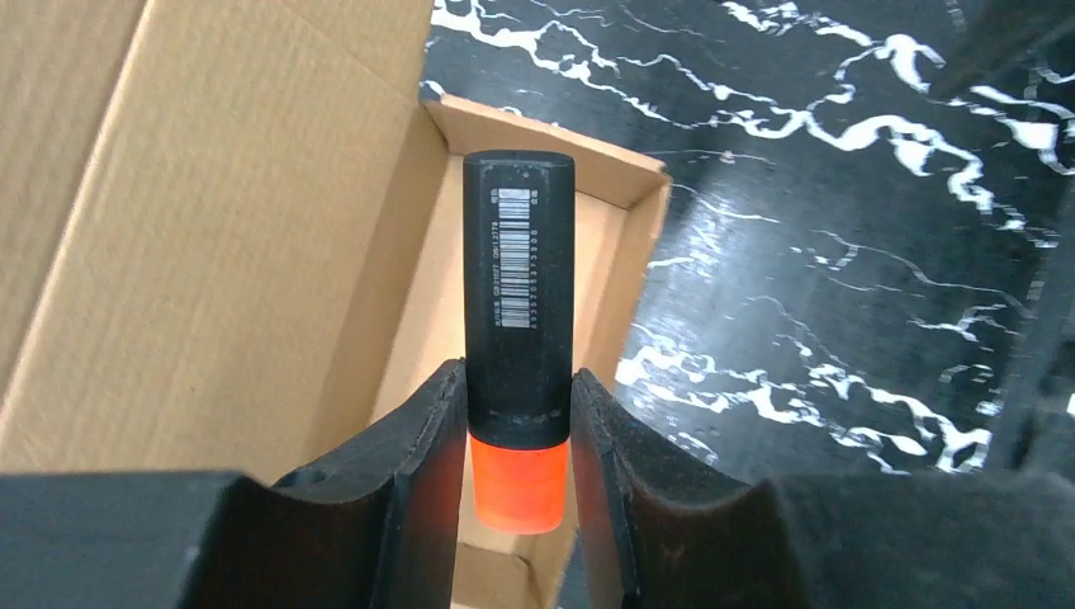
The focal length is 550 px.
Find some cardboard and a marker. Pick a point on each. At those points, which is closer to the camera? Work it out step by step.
Cardboard: pixel (233, 254), depth ≈ 16.1 cm
Marker: pixel (516, 180), depth ≈ 11.3 cm
Depths: 11.3 < 16.1
Closer to the camera: marker
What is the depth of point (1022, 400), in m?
0.265
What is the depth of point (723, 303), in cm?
25.8
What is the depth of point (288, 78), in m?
0.161
